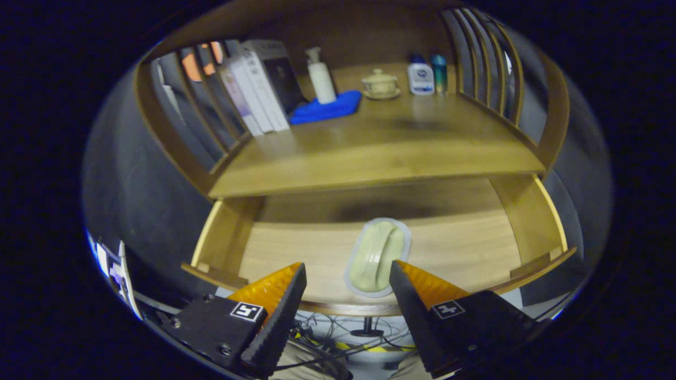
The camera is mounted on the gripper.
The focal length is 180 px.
Q1. What is the distance between the camera and the countertop at [377, 153]? Reply in plain English.
A1. Depth: 210 mm.

Q2. Distance from camera to the spot at pixel [376, 210]: does it exceed 100 mm? Yes or no?
A2. Yes

Q3. Give the 3D distance separating the spot at pixel [457, 214] and the countertop at [377, 153]. Reply in plain English.
A3. ~181 mm

Q4. depth of the spot at pixel [235, 122]
Reply in plain English.
A4. About 321 mm.

Q5. Depth reading at the spot at pixel [414, 156]? Reply in plain English.
A5. 190 mm.

Q6. depth from camera for the spot at pixel [362, 117]
Reply in plain English.
A6. It's about 300 mm away.

Q7. How long would a straight line from the spot at pixel [409, 306] to the spot at pixel [362, 117] be? Reply in plain English.
A7. My estimate is 321 mm.

Q8. Compute the depth of the spot at pixel [457, 214] in camera coordinates. Reply in plain English.
A8. Approximately 244 mm.

